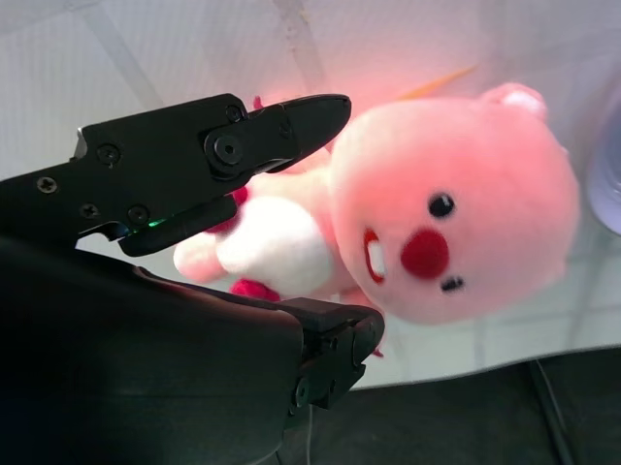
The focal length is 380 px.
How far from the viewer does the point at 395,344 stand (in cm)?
41.5

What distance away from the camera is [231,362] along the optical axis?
7.2 centimetres

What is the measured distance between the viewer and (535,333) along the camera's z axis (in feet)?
1.312

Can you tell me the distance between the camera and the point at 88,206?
0.233 feet

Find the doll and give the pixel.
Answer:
[455, 213]

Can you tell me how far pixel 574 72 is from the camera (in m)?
0.199

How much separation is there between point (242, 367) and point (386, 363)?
16.05 inches

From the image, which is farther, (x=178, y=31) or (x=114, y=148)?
(x=178, y=31)

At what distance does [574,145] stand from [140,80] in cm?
25.5

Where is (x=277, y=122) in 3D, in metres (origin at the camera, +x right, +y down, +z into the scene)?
(-0.010, -0.030, 0.101)

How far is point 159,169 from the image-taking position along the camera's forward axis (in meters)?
0.080

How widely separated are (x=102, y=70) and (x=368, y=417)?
82.4 cm

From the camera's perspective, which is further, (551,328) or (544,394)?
(544,394)

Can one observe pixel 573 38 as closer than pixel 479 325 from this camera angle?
Yes

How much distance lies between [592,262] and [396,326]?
0.179 m

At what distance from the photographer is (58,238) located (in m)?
0.067

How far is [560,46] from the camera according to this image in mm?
189

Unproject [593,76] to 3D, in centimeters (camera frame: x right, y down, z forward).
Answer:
(14.8, -8.5, 20.0)
